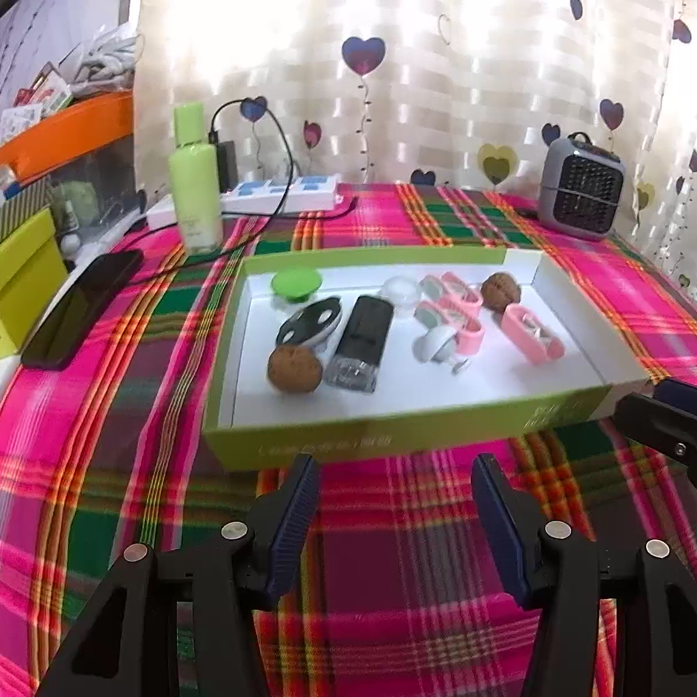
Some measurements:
Which side of the grey oval gadget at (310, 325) would I tap, right or left as seen in the image, to move it closer to the green bottle at (192, 164)?
Answer: right
Which way would a fan aimed from the grey oval gadget at the green cap at (189, 115) push the air, right or left as seen by the camera?
Answer: left
To approach the green bottle at (192, 164), should a gripper at the image's centre head right or left in the picture?
Answer: left
